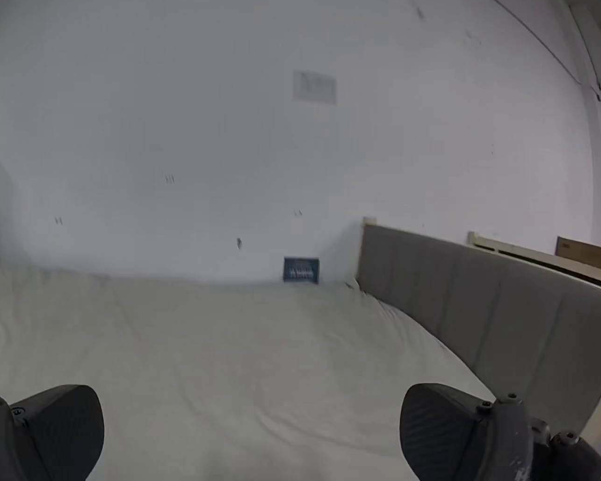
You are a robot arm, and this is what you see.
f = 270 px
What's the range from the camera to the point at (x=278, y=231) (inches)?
49.1 in.
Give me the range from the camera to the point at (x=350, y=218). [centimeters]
132.0 cm.
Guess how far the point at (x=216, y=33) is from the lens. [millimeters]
1032 mm.
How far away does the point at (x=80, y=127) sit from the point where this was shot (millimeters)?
938 mm.
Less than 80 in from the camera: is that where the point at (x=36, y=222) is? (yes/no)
Yes.
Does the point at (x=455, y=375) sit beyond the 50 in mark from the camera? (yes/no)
No.
